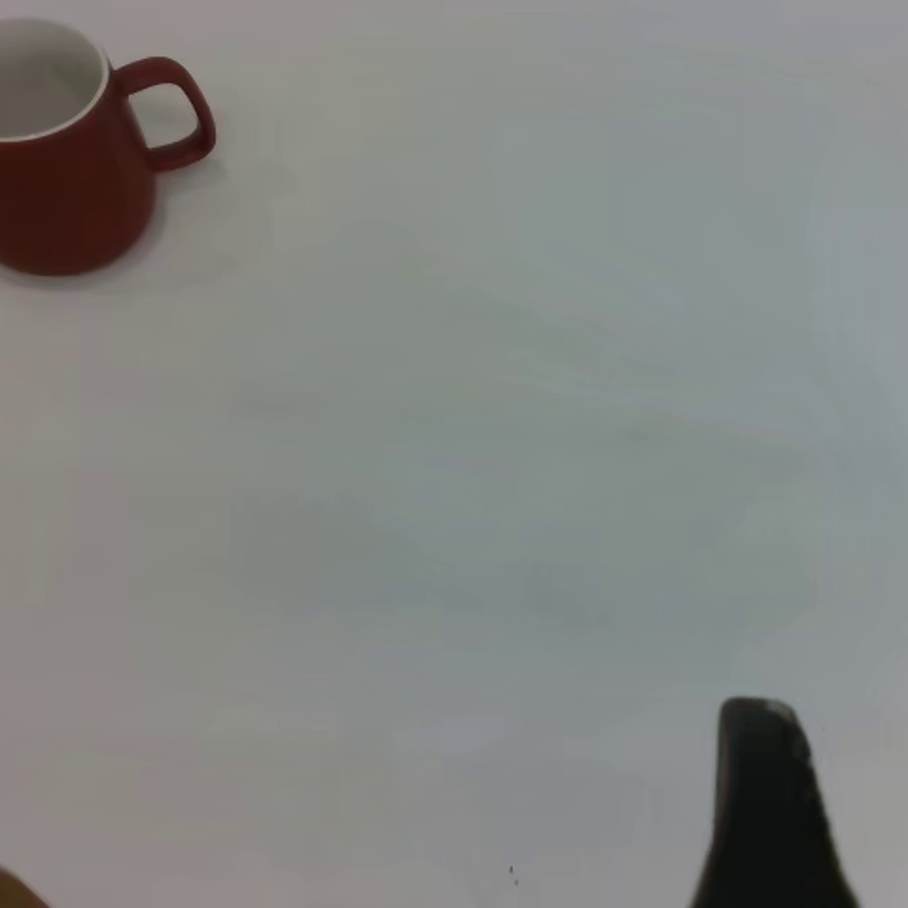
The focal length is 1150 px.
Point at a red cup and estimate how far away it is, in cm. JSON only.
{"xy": [44, 161], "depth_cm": 48.4}
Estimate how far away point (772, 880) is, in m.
0.09
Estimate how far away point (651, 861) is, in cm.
44.5
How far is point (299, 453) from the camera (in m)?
0.52
